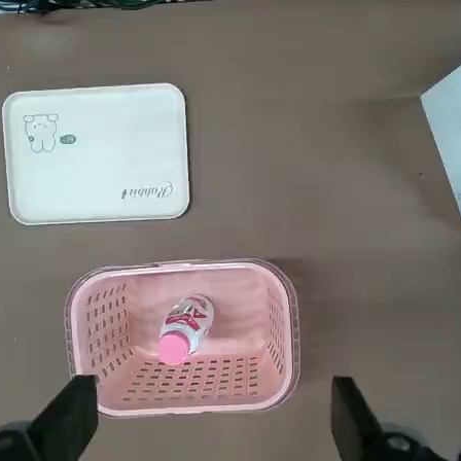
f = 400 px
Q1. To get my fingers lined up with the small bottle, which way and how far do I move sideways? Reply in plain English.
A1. With respect to the gripper tips, the lateral displacement of the small bottle is 6.2 centimeters left.

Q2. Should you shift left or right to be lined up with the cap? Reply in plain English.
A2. In the photo, the cap is found to the left of the gripper.

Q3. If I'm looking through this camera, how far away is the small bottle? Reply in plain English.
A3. The depth of the small bottle is 53.0 centimeters.

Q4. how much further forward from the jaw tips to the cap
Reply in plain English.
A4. Along the gripper's pointing direction, the cap lies ahead of the fingertips by 31.0 centimeters.

